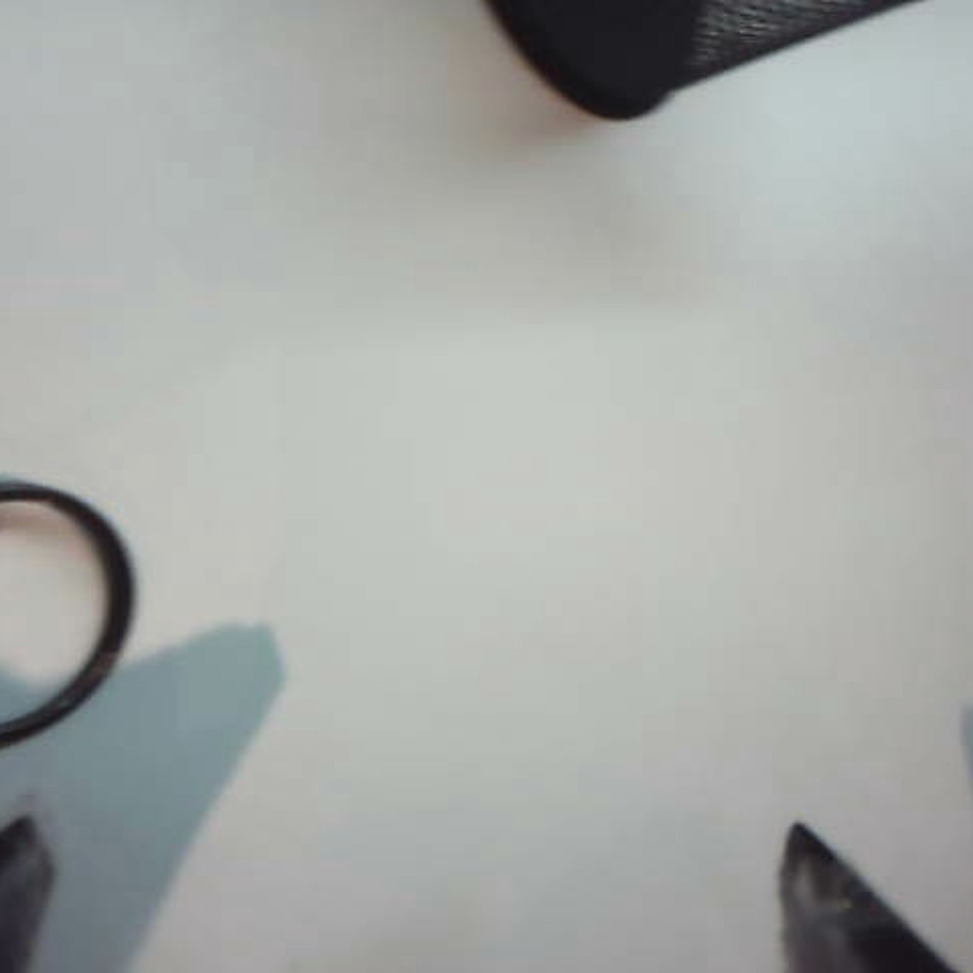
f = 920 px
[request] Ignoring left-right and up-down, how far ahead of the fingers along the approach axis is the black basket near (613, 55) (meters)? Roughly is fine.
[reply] 0.17
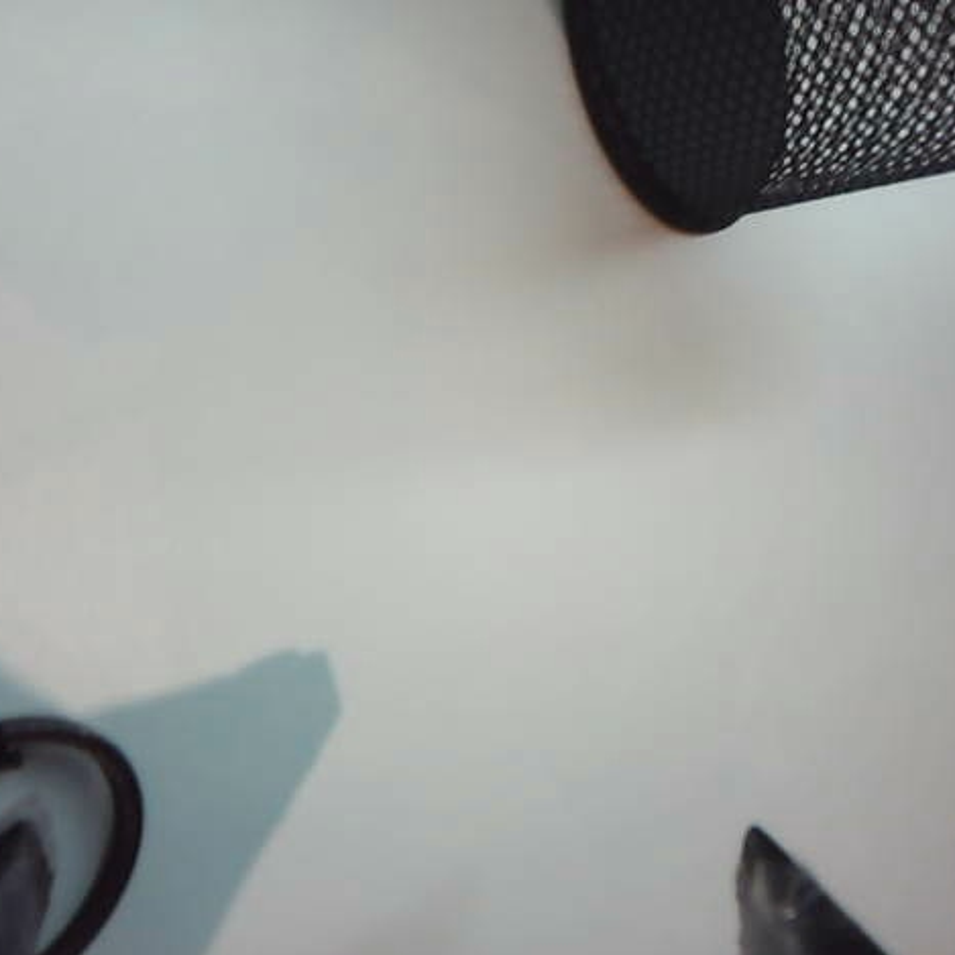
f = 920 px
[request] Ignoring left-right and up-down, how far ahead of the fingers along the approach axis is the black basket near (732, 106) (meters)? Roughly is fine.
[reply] 0.15
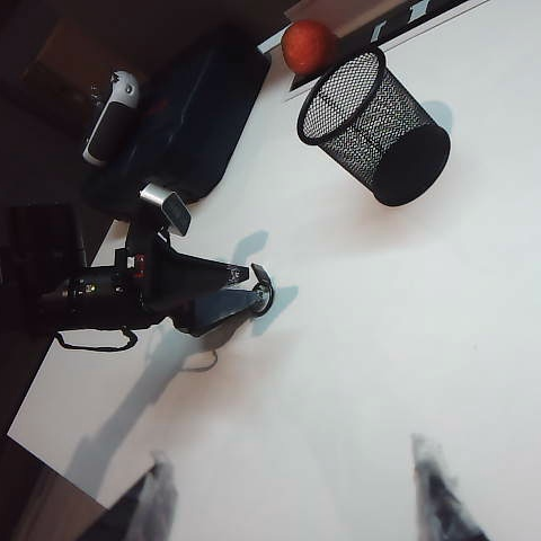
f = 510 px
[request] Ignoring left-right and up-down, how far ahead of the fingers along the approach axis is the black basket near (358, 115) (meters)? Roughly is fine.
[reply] 0.31
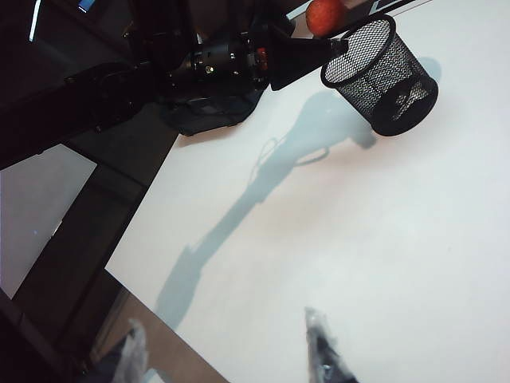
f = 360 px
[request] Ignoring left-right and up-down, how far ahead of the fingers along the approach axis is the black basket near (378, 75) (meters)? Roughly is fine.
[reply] 0.31
